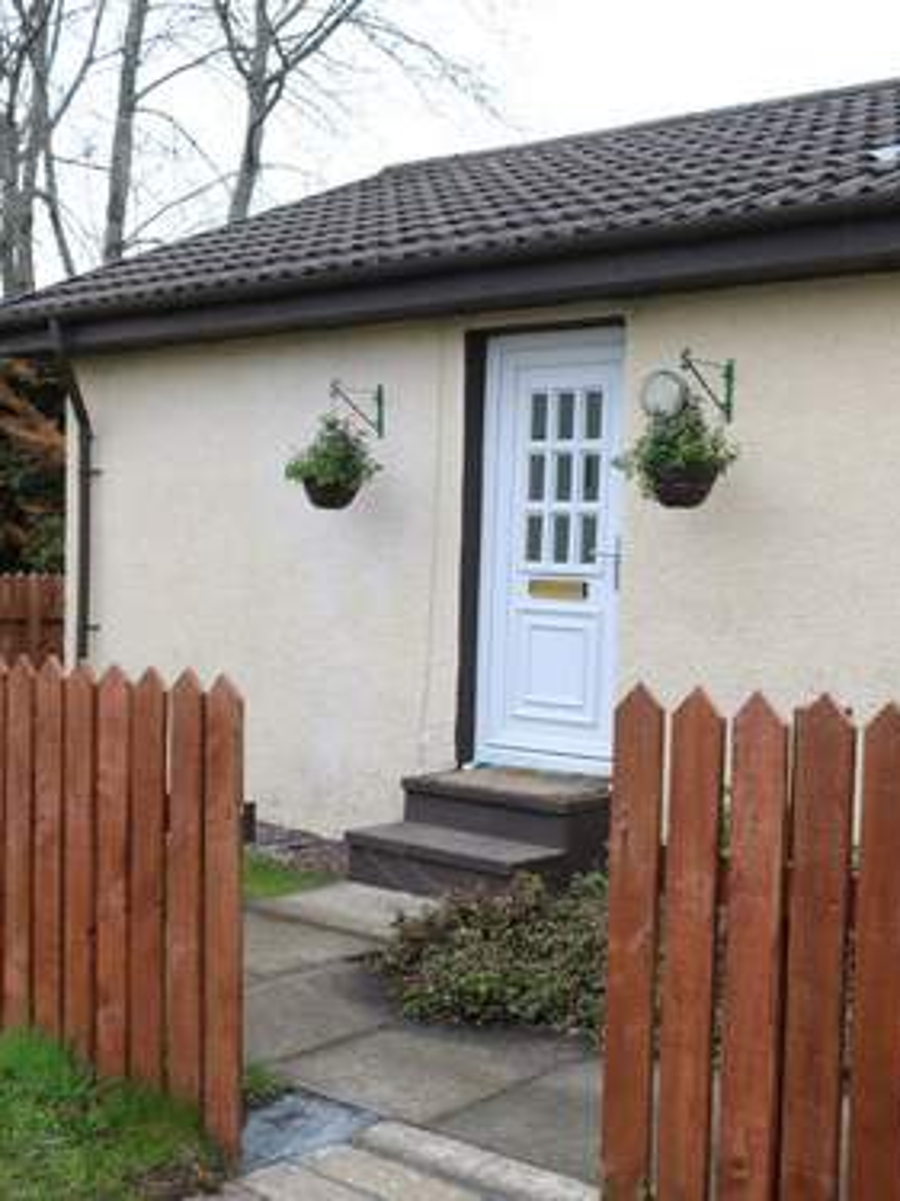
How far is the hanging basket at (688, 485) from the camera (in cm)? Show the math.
Edge pixels: (649, 480), (718, 480)
Actual size ≈ 30.1 cm
Size in pixels = 718 - 649 = 69 px
Focal length ≈ 1470 px
Depth = focal length * actual size / size in pixels = 1470 * 30.1 / 69 = 641.3 cm
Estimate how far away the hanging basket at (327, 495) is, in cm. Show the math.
Edge pixels: (302, 487), (358, 495)
Actual size ≈ 30.2 cm
Size in pixels = sqrt((358 - 302)^2 + (495 - 487)^2) = 57 px
Depth = focal length * actual size / size in pixels = 1470 * 30.2 / 57 = 778.8 cm
